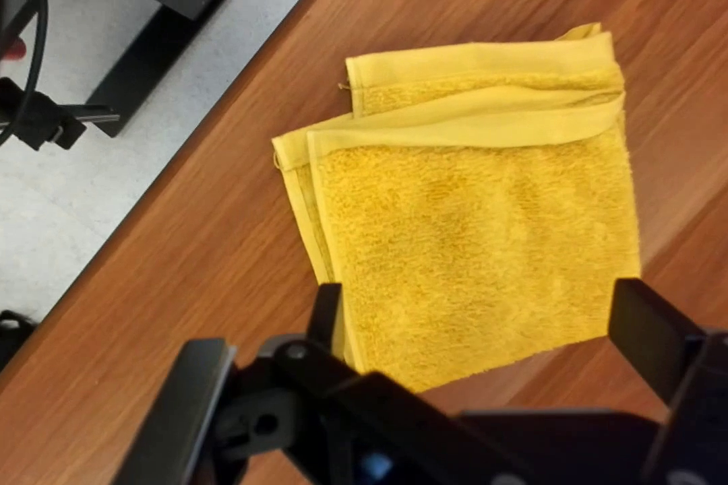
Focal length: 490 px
Input: How much is the width of the towel seen at column 488, row 215?
Output: 7.2 inches
Input: Give me the range from the camera to the towel seen at column 488, row 215.
Output: 10.7 inches
